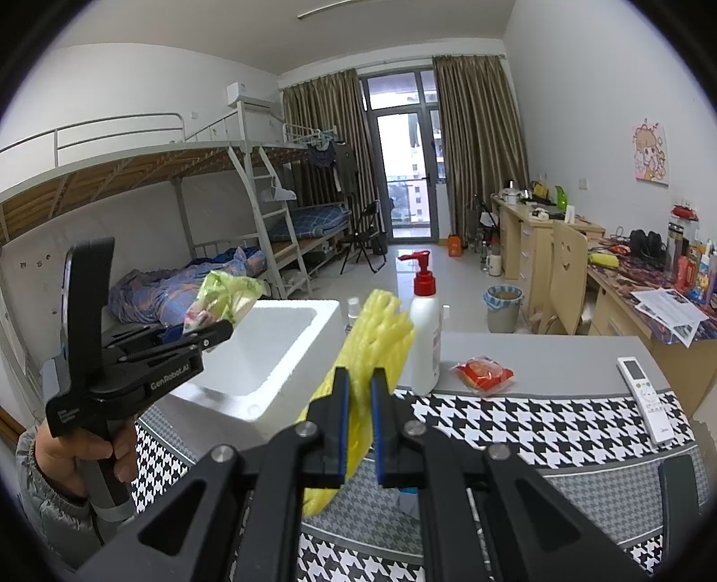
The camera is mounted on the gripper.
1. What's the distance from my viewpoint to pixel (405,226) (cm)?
391.1 cm.
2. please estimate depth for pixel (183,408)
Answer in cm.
19.2 cm.
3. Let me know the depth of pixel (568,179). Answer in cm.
163.3 cm.
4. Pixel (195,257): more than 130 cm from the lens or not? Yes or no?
Yes.
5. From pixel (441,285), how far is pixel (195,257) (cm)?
242.2 cm.
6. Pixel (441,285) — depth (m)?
2.494 m.
